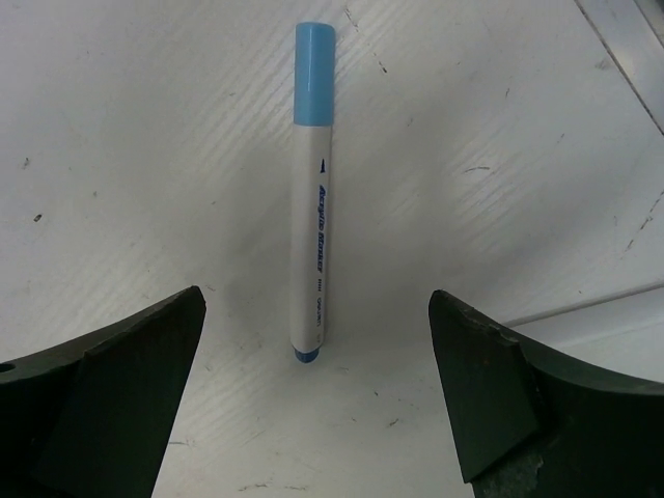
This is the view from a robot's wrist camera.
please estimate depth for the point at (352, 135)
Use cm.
Roughly 14.3 cm from the viewpoint.
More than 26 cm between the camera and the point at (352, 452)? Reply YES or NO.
NO
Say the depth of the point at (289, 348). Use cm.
Roughly 17.6 cm from the viewpoint.
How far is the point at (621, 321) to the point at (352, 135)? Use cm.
They're about 13.0 cm apart.
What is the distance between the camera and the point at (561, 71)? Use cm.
Approximately 13.1 cm.
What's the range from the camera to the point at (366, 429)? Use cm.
It's 19.0 cm away.
